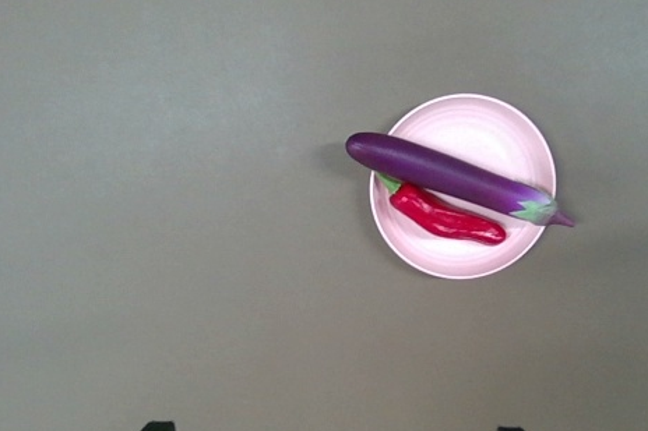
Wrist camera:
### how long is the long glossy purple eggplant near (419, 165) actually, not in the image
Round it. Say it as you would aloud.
Twenty-three centimetres.

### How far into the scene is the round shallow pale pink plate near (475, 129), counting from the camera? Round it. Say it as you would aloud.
Fifty-nine centimetres.

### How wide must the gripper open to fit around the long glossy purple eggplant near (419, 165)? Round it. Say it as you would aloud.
Three centimetres.

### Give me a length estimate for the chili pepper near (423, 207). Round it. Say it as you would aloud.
Thirteen centimetres.

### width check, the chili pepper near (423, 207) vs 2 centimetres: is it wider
Yes.

